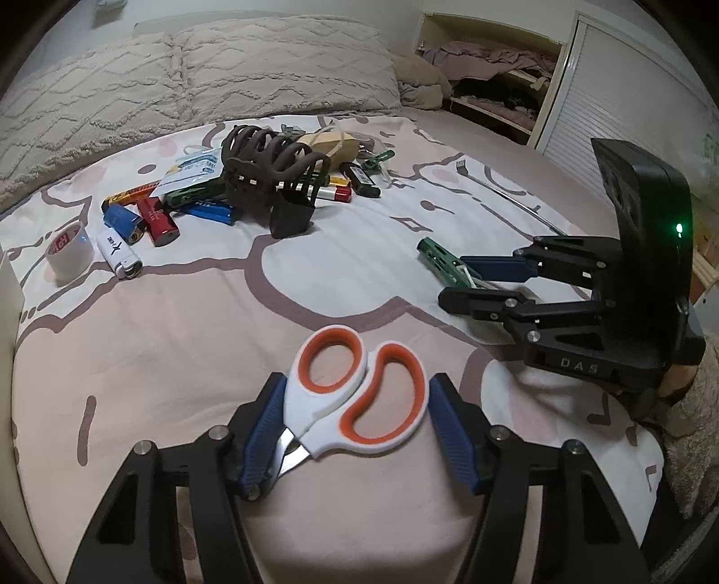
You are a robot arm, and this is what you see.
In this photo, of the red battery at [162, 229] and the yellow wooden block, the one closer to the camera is the red battery.
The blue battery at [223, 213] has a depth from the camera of 18.7cm.
